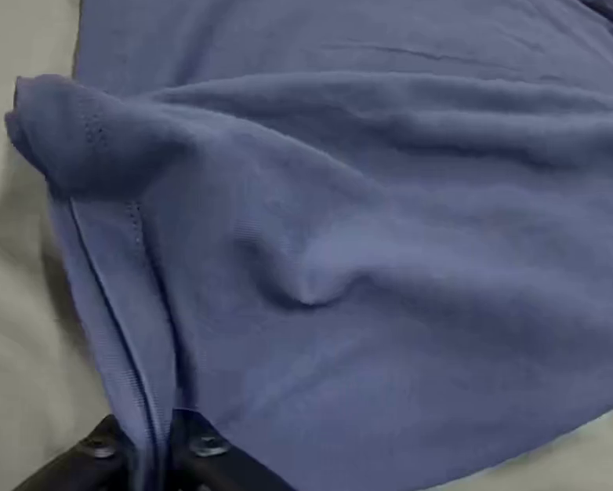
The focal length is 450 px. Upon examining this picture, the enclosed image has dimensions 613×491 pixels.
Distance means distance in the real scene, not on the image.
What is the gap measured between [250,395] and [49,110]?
0.121m

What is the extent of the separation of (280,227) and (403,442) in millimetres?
98

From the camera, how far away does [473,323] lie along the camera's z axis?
0.610 feet

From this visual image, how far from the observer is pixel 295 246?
0.162m

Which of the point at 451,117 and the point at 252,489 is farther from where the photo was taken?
the point at 451,117

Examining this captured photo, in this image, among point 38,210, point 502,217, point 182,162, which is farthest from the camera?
point 502,217

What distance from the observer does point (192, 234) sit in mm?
148

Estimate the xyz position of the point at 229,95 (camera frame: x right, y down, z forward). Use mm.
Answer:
(-31, -64, 182)

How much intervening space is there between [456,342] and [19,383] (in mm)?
163

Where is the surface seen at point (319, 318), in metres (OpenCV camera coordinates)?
(0.005, 0.026, 0.163)

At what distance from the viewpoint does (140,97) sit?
0.169 m

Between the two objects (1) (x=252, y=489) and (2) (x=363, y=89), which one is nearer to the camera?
(1) (x=252, y=489)

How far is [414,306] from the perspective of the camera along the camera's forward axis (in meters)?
0.179

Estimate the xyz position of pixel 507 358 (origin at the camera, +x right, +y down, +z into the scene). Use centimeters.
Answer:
(9.3, 4.9, 19.1)

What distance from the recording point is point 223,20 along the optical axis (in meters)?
0.213

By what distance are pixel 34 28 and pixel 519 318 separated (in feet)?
0.826

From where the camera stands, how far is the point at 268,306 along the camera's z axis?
0.156m

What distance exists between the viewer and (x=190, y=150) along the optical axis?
0.485 feet

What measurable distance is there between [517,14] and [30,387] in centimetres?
39.4

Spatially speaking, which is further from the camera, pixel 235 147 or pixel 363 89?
pixel 363 89

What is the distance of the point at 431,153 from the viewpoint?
0.215m

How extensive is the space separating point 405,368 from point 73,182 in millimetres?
145

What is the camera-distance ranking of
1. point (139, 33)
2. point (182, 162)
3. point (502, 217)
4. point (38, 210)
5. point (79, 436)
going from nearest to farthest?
point (79, 436) < point (38, 210) < point (182, 162) < point (139, 33) < point (502, 217)
